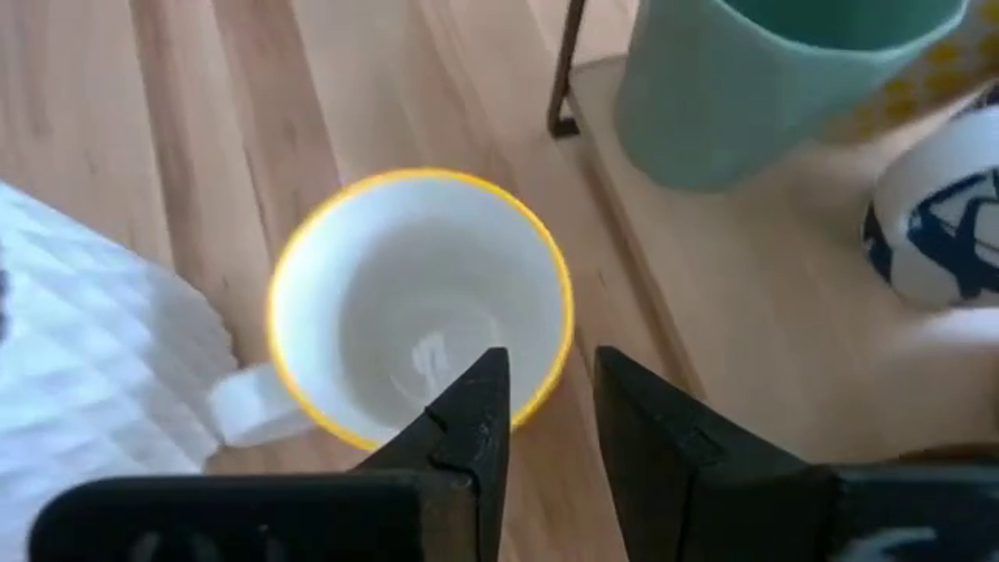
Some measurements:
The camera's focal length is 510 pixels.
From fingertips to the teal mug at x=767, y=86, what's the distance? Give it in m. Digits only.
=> 0.106
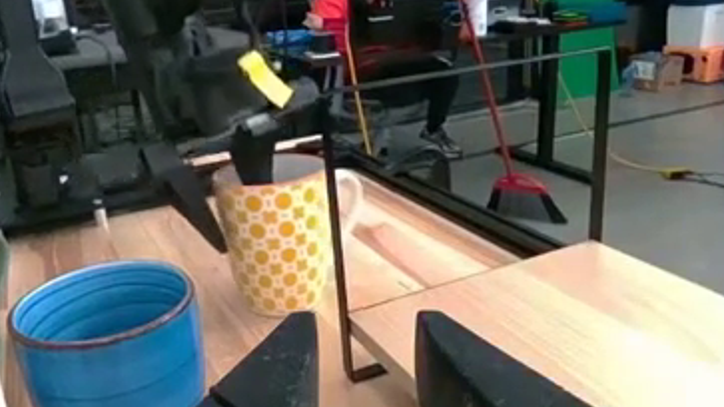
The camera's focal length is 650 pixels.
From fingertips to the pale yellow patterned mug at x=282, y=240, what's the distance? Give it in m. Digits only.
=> 0.345
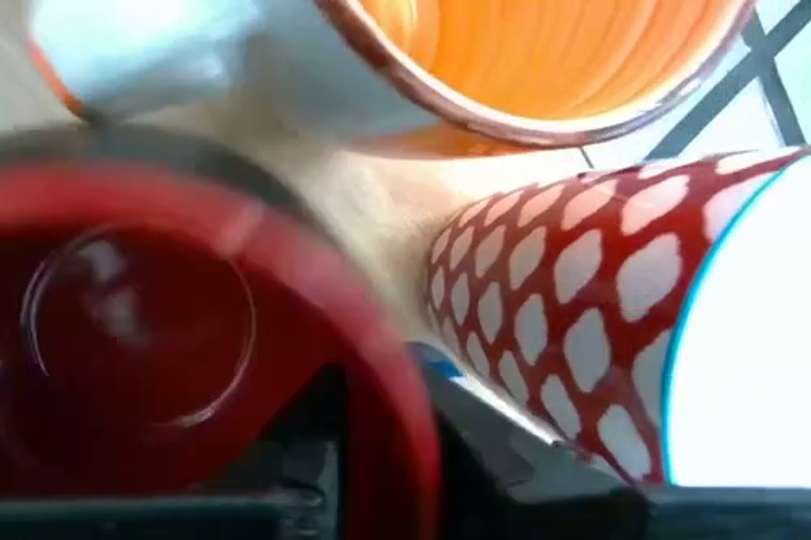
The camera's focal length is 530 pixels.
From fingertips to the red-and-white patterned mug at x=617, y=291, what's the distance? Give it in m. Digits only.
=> 0.048
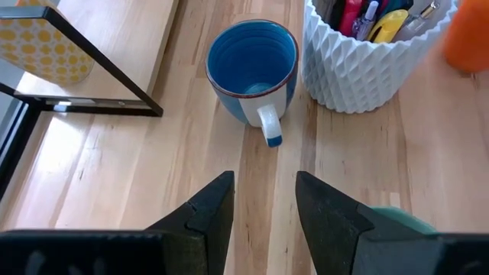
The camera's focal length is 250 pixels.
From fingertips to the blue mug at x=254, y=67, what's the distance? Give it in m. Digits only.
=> 0.202
